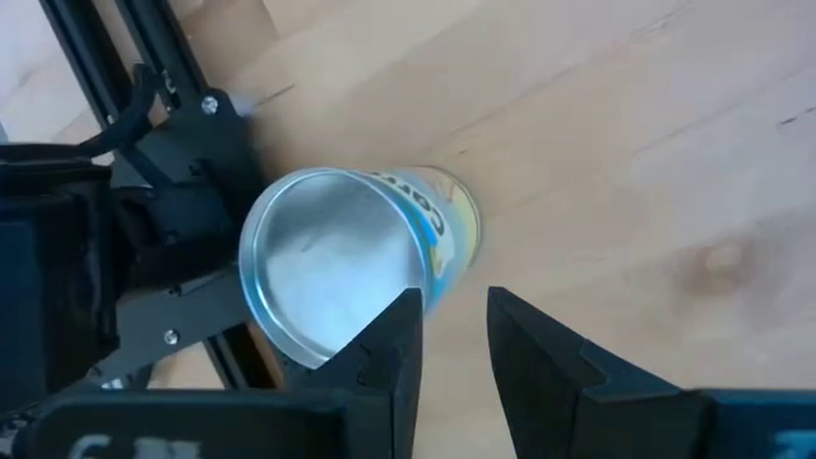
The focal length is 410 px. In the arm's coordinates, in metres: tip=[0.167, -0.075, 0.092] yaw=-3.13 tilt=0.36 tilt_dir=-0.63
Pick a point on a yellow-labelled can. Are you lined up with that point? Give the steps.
Yellow-labelled can: pixel (333, 260)
Going straight down, the gripper lands at: (495, 239)
Error right in the image ≈ -0.046 m
Error up in the image ≈ 0.006 m (as if seen from straight overhead; perspective puts the point's pixel below the landing spot)
Image right, in the arm's axes = (cos(yaw), sin(yaw)) = (cos(-3.13), sin(-3.13)) = (-1.000, -0.012)
Image up, in the arm's axes = (-sin(yaw), cos(yaw)) = (0.012, -1.000)
Move = error right * image right + error up * image up = -0.046 * (-1.000, -0.012) + 0.006 * (0.012, -1.000) = (0.046, -0.005) m
Goal = tip + move = (0.167, -0.075) + (0.046, -0.005) = (0.213, -0.080) m
Length of the move = sqrt(0.046^2 + (-0.005)^2) = 0.046 m
Lined up (within 0.02 m)? 0.046 >= 0.02, so no
